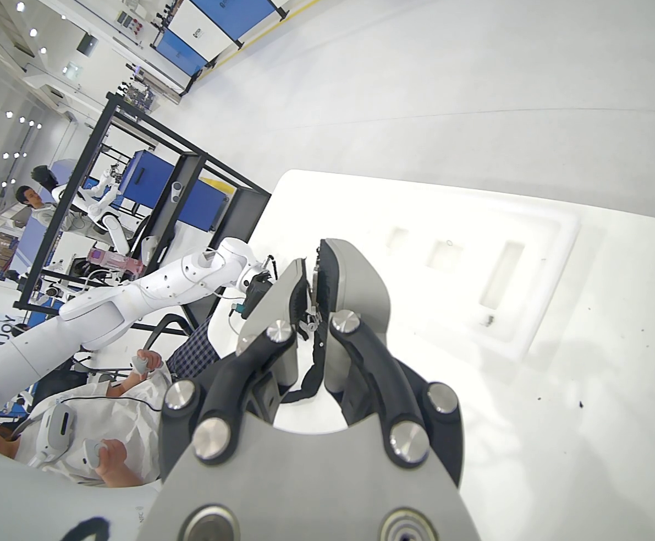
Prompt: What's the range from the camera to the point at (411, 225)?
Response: The camera is 0.47 metres from the point at (411, 225).

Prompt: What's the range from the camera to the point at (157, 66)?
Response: The camera is 4.47 metres from the point at (157, 66).

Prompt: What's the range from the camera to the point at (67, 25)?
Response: The camera is 3.78 metres from the point at (67, 25).

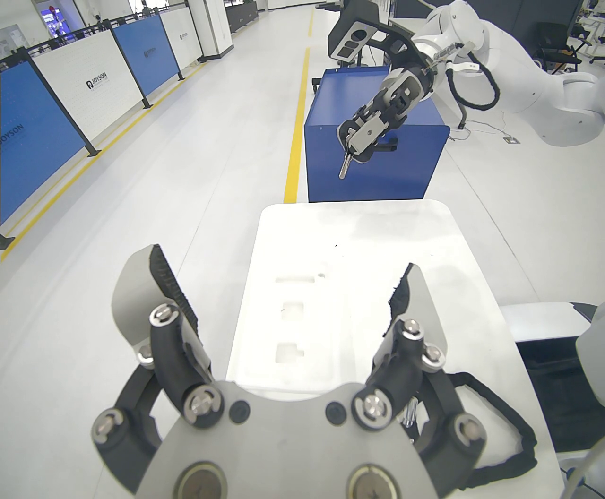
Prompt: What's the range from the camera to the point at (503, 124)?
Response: The camera is 2.15 metres from the point at (503, 124).

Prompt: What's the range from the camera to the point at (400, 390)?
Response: The camera is 0.07 metres from the point at (400, 390).

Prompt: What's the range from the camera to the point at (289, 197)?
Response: The camera is 1.75 metres from the point at (289, 197).

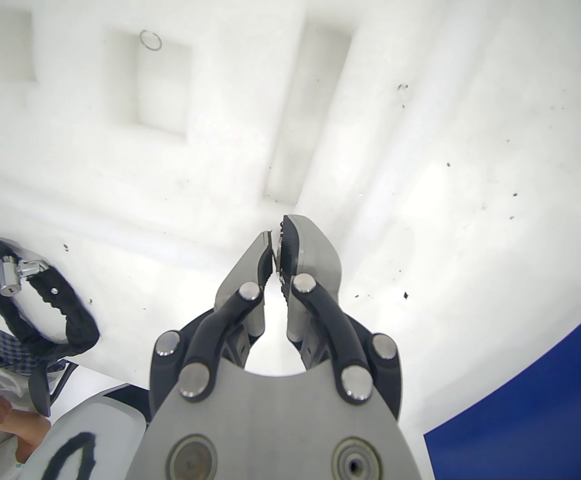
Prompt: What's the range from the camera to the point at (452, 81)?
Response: The camera is 0.10 metres from the point at (452, 81).

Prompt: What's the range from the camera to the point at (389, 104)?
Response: The camera is 0.11 metres from the point at (389, 104).

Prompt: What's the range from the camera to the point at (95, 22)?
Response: The camera is 0.10 metres from the point at (95, 22).

